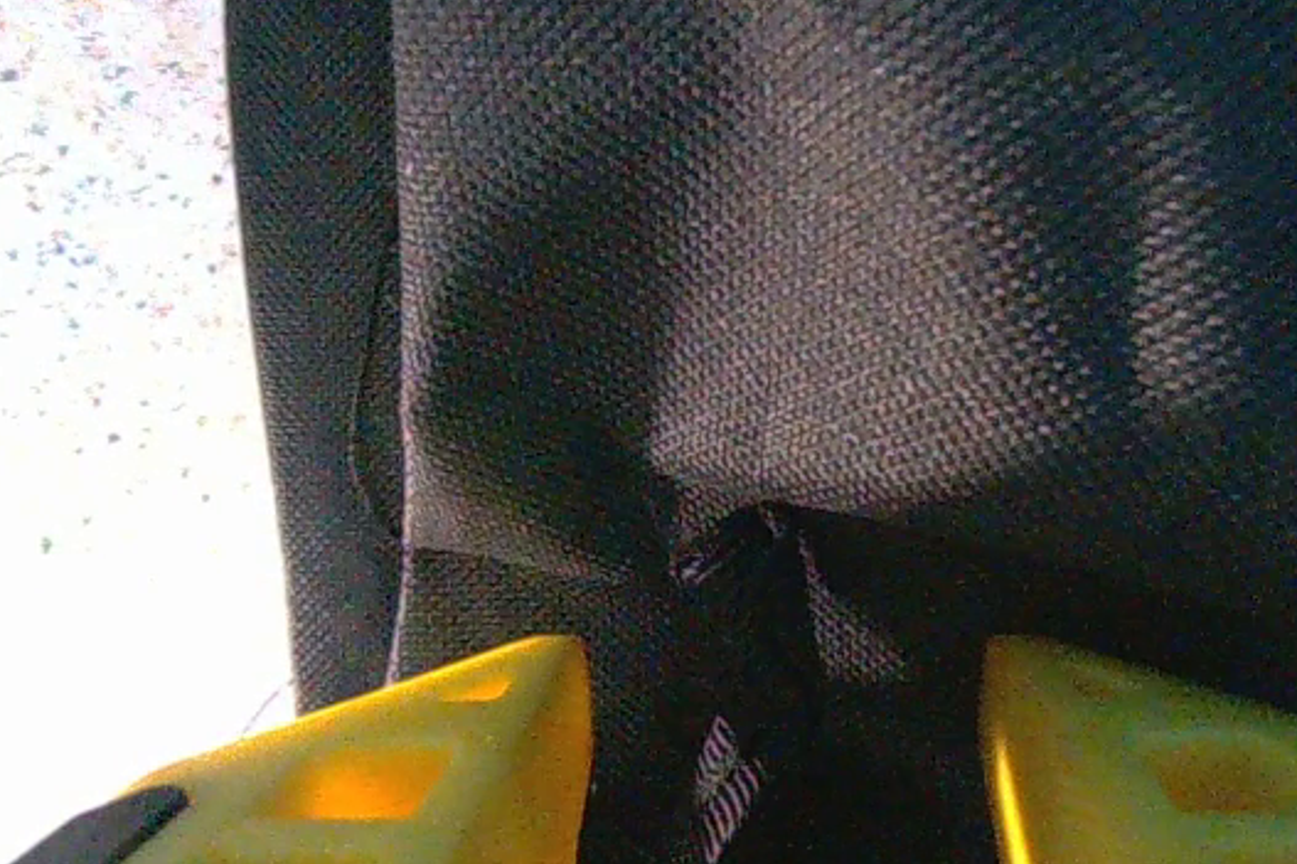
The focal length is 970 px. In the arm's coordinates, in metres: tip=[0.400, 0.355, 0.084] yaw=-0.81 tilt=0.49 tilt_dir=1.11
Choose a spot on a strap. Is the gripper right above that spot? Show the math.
Strap: pixel (764, 715)
Where the gripper would land: (809, 637)
Offset right in the picture ≈ -0.006 m
Offset up in the picture ≈ -0.009 m
Picture right, in the arm's axes = (cos(yaw), sin(yaw)) = (cos(-0.81), sin(-0.81)) = (0.689, -0.724)
Picture up, in the arm's axes = (-sin(yaw), cos(yaw)) = (0.724, 0.689)
Move = offset right × picture right + offset up × picture up = -0.006 × (0.689, -0.724) + (-0.009) × (0.724, 0.689) = (-0.011, -0.002) m
New position = tip + move = (0.400, 0.355) + (-0.011, -0.002) = (0.389, 0.353) m
Distance to move = √((-0.011)² + (-0.002)²) = 0.011 m
Lined up (within 0.02 m)? 0.011 < 0.02, so yes
